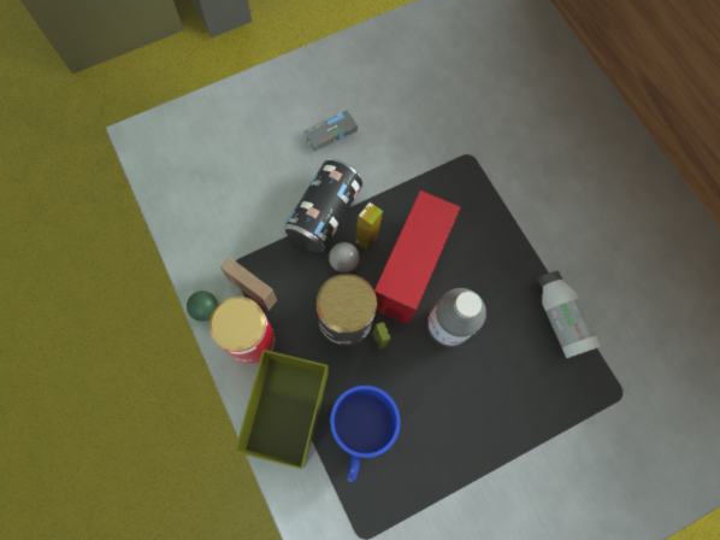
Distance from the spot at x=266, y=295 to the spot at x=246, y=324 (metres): 0.08 metres
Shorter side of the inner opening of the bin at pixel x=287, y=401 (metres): 0.08 metres
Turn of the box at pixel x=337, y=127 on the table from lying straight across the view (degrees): 30 degrees
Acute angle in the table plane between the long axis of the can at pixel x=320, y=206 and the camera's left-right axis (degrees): 62 degrees
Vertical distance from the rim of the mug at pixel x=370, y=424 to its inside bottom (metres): 0.08 metres
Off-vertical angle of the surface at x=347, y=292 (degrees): 90 degrees
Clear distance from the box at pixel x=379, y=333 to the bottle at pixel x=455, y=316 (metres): 0.06 metres
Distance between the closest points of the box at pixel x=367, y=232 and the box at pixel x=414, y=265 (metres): 0.03 metres
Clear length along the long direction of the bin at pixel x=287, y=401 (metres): 0.12 metres
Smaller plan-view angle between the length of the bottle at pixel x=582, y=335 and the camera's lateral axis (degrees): 71 degrees
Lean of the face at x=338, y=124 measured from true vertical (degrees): 90 degrees
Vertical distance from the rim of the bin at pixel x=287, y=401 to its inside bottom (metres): 0.07 metres
